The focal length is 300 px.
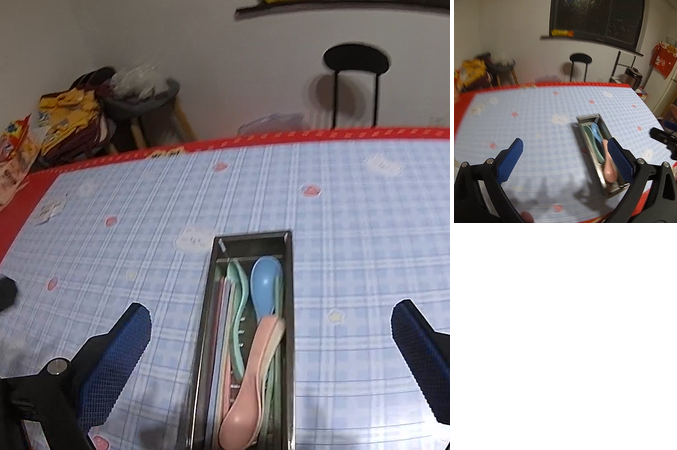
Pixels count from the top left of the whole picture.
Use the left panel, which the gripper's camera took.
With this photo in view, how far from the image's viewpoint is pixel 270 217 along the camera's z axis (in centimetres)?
42.9

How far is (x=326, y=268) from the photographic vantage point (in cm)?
34.4

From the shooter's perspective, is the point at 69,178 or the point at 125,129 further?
the point at 125,129

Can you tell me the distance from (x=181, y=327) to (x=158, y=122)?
4.153ft

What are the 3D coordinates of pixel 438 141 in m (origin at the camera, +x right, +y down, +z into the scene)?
(0.396, -0.158, 0.441)

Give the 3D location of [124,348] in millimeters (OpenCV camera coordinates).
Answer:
(-37, 43, 95)

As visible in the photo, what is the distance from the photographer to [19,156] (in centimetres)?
78.5

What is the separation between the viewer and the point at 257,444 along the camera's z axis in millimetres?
229

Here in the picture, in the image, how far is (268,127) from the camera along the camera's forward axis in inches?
49.96

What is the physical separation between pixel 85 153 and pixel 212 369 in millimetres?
876

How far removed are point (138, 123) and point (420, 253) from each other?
1.16m

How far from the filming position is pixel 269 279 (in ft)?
1.11

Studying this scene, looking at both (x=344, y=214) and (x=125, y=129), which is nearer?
(x=344, y=214)

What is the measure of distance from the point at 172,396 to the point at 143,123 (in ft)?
4.46

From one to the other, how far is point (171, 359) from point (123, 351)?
25.1cm

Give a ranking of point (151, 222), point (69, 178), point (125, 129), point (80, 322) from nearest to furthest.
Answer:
point (80, 322)
point (151, 222)
point (69, 178)
point (125, 129)

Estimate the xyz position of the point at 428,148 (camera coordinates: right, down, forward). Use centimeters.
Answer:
(36.2, -13.8, 43.5)

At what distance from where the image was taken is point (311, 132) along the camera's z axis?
55.1cm

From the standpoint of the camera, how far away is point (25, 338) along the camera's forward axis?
0.39 meters

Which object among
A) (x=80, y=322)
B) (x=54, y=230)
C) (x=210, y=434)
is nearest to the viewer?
(x=210, y=434)

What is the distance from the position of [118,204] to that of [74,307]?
8.70 inches

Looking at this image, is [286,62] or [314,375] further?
[286,62]

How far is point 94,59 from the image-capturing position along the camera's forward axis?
1202 mm
